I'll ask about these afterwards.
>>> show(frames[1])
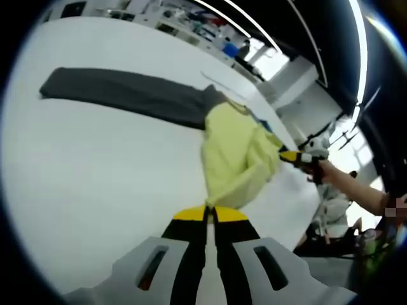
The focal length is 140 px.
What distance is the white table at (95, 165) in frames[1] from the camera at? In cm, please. 10 cm
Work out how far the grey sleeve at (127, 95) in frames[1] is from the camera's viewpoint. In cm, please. 17 cm
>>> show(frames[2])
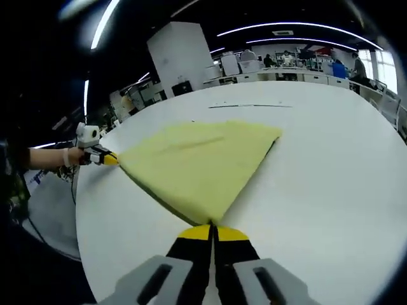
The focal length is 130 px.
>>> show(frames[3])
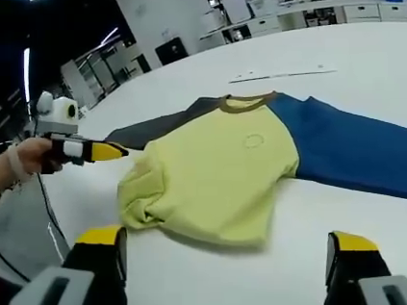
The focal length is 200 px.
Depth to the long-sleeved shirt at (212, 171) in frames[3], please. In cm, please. 29 cm
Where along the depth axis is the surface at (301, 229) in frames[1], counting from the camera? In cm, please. 26 cm
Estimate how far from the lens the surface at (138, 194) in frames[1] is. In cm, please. 11 cm
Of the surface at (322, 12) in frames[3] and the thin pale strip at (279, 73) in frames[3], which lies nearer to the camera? the thin pale strip at (279, 73) in frames[3]
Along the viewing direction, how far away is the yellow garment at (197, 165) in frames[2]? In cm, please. 19 cm
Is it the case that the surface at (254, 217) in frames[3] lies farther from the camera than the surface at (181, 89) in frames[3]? no
